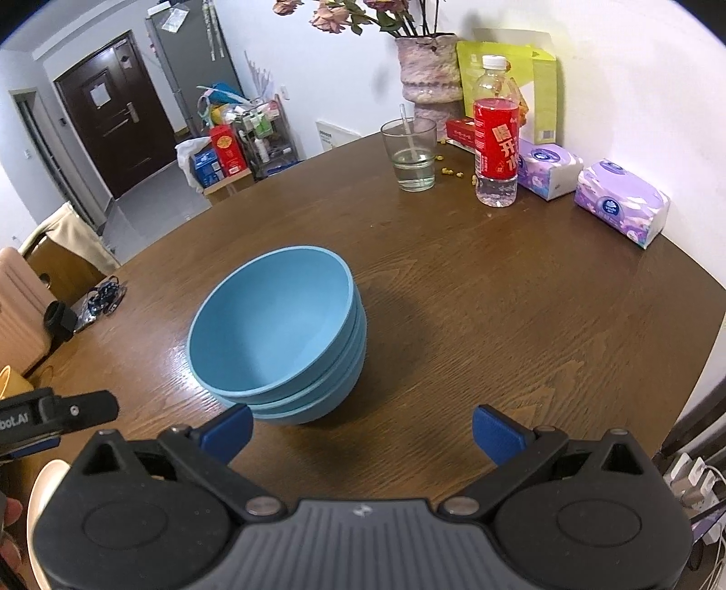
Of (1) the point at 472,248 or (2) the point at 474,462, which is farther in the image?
(1) the point at 472,248

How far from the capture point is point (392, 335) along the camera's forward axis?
35.3 centimetres

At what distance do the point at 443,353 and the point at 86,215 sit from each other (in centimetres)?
438.9

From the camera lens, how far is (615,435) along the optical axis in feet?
0.236

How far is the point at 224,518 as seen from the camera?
1.96 inches

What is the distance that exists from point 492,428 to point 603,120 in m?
0.551

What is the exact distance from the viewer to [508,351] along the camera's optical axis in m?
0.313

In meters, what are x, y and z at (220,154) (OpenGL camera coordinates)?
(-0.823, 0.979, -1.622)

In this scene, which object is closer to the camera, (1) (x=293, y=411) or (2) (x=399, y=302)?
(1) (x=293, y=411)

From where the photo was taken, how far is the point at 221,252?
0.520m

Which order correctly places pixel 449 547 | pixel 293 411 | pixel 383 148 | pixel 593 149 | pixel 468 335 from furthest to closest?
pixel 383 148
pixel 593 149
pixel 468 335
pixel 293 411
pixel 449 547

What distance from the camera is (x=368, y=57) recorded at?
78.1cm

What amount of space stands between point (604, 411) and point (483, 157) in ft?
1.156

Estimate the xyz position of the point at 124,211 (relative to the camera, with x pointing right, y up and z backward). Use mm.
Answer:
(-2908, 1395, -3147)

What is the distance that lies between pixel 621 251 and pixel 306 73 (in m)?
1.443

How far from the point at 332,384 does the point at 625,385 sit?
0.930ft

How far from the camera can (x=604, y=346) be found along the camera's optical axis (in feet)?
0.952

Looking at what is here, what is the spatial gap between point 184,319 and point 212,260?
0.414ft

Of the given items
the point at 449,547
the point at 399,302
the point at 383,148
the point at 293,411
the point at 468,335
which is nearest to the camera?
the point at 449,547

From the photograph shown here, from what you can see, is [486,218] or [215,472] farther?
[486,218]

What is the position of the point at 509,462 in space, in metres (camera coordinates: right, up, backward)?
(0.034, -0.032, -0.070)

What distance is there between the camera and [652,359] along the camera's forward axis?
0.265 m

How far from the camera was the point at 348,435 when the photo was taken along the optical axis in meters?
0.294
